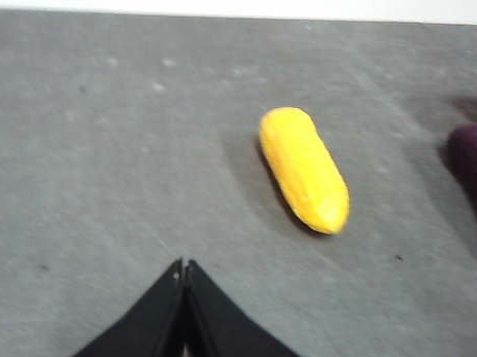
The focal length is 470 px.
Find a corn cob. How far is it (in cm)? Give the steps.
Location: (305, 169)
Endpoints: (277, 186), (332, 156)
Size in pixels = sqrt((332 - 277)**2 + (186 - 156)**2) = 63 px
Real size ~ 4.3 cm
Depth = focal length * real size / size in pixels = 470 * 4.3 / 63 = 32.1 cm
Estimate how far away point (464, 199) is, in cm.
35.7
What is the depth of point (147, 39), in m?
0.591
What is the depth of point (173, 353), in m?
0.105
